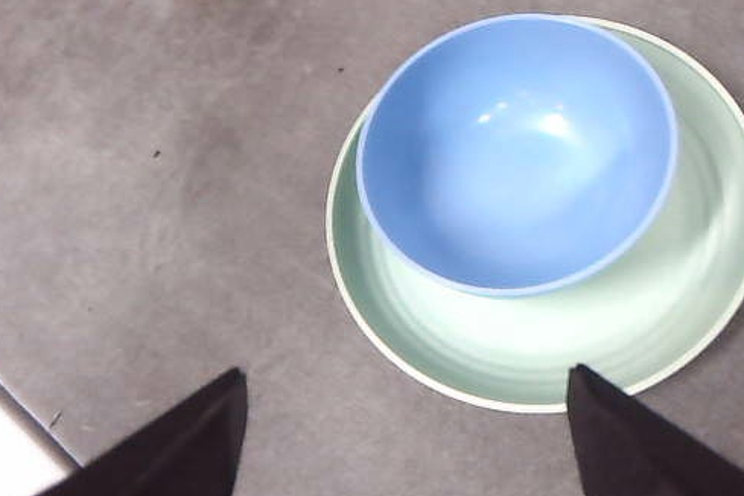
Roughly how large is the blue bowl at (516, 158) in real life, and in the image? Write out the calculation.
True size ~ 13.7 cm
Edge pixels: (358, 154), (676, 154)
Size in pixels = 676 - 358 = 318 px
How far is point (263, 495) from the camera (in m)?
0.321
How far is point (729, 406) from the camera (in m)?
0.289
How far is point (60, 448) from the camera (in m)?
0.355
